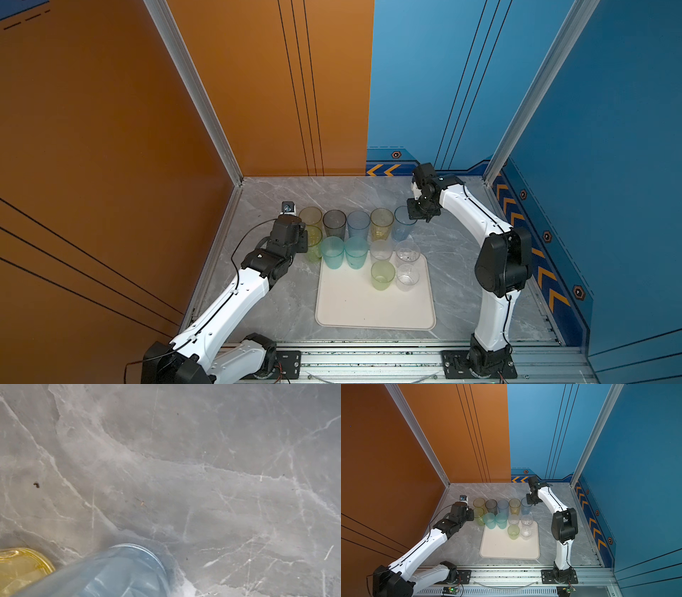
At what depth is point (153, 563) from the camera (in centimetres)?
21.0

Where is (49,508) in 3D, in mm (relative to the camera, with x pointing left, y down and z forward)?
(87, 13, 217)

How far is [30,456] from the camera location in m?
0.218

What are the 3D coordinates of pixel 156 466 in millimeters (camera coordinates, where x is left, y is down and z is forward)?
(9, -15, 211)

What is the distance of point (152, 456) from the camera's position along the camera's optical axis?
0.211 m

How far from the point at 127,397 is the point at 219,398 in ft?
0.212

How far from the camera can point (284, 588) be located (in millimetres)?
203

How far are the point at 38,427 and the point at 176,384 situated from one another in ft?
0.333

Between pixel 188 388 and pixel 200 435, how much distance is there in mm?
31

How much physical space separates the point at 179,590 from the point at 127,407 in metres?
0.128

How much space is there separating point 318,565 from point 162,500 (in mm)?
122

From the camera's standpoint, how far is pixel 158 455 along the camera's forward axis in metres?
0.211

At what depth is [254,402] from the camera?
0.206m

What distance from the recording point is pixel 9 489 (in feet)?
0.719

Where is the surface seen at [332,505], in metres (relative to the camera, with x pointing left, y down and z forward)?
(-0.116, 0.010, 0.201)

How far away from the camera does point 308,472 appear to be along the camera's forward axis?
0.202 metres

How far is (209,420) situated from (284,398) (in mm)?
53

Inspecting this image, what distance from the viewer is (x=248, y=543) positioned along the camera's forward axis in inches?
8.08
